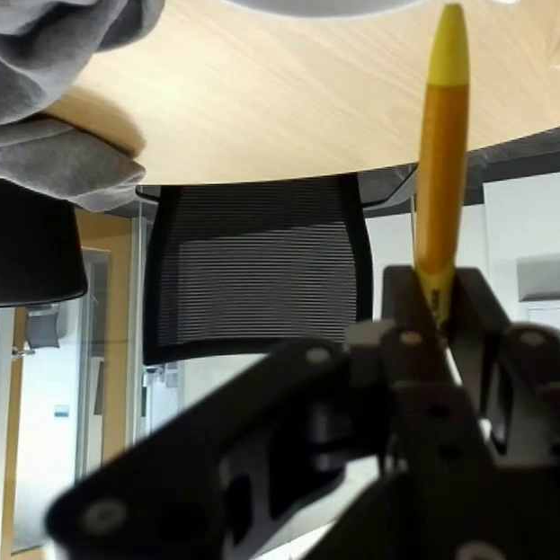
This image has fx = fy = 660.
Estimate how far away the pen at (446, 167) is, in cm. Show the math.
Real span ≈ 1.1 cm
Opposite edges: (418, 164), (465, 169)
Span in pixels = √((465 − 418)² + (169 − 164)²) = 47 px
Depth = focal length × real span / span in pixels = 660 × 1.1 / 47 = 15.4 cm
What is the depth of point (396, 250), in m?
3.69
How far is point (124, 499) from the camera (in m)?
0.09
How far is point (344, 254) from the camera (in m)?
1.36
